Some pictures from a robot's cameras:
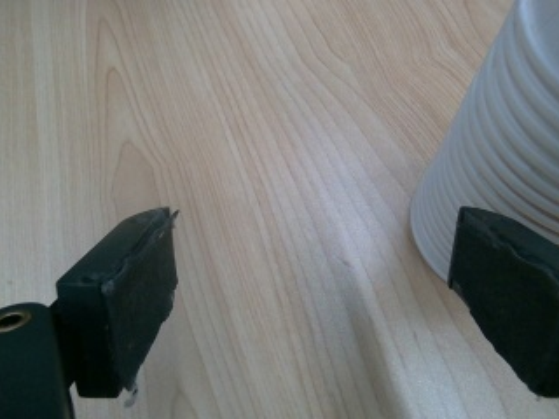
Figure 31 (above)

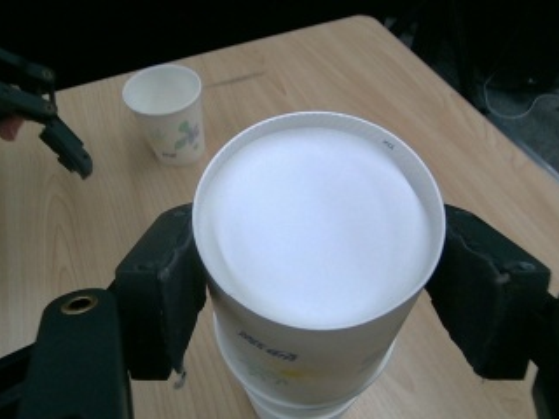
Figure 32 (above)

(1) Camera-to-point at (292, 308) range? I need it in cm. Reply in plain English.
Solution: Somewhere near 7.6 cm.
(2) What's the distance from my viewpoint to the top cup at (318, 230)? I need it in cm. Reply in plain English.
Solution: I'd estimate 8.5 cm.
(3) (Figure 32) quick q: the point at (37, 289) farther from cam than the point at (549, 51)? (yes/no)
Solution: No
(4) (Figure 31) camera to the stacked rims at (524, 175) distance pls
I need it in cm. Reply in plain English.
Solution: Roughly 9.2 cm from the viewpoint.
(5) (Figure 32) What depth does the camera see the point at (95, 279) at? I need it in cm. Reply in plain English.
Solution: It's roughly 32.9 cm from the lens.
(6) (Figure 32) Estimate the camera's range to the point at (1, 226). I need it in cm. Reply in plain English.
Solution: Somewhere near 36.2 cm.
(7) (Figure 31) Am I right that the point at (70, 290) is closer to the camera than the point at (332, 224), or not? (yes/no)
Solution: Yes
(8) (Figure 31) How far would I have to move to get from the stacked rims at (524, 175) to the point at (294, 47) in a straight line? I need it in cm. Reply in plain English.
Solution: Straight line: 16.8 cm.
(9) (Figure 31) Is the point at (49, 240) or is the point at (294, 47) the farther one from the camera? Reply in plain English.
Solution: It would be the point at (294, 47).
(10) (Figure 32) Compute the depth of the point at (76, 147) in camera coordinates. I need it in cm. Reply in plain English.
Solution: It's 25.4 cm away.
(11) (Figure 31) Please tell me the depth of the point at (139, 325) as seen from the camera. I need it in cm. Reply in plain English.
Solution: It's about 7.4 cm away.
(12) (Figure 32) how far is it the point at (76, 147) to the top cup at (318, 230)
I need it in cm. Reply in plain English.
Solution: It comes to 22.7 cm.
